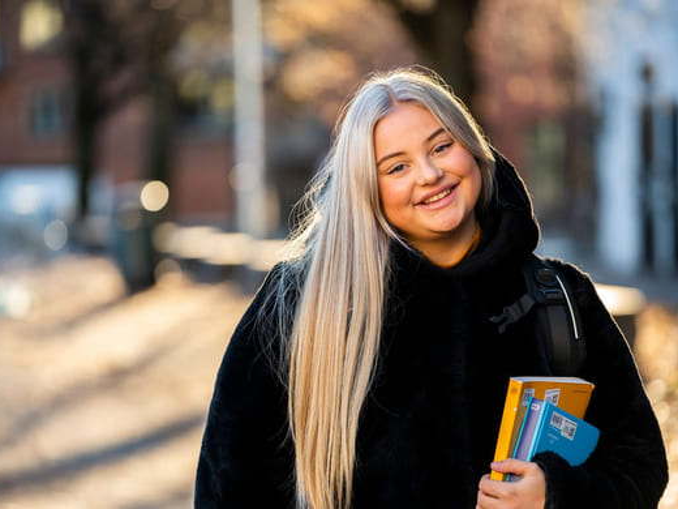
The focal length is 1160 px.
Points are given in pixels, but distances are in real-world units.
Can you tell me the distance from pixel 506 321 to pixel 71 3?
79.8 feet

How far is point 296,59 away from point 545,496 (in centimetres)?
3076

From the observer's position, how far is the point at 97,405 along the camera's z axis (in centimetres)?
943

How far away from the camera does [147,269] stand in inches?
690

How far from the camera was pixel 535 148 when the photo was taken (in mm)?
37260

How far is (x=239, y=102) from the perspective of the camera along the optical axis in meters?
24.5

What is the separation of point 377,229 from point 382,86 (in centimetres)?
34

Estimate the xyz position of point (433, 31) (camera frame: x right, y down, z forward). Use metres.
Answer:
(1.00, -2.35, 12.29)

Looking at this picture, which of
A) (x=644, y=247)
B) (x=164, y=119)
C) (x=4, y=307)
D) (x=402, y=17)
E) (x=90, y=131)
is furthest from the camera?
(x=90, y=131)

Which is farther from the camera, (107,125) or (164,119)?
(107,125)

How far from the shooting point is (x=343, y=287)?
2.65 metres

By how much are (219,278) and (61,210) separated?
1073 cm

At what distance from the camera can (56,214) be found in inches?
1069

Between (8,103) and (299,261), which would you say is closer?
(299,261)

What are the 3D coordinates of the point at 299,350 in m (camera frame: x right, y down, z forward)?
(-0.09, 0.22, 2.65)

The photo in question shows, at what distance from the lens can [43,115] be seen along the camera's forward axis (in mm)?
44501

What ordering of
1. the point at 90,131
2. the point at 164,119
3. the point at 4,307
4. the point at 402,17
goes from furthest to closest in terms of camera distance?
the point at 90,131 → the point at 164,119 → the point at 4,307 → the point at 402,17

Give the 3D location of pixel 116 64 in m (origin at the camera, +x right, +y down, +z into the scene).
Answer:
(-4.95, -4.23, 25.88)

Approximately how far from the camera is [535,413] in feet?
8.28

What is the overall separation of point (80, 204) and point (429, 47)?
53.8ft

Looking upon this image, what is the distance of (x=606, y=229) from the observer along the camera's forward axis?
20.2 m

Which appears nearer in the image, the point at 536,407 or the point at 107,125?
the point at 536,407

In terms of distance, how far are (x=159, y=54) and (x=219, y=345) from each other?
1201cm
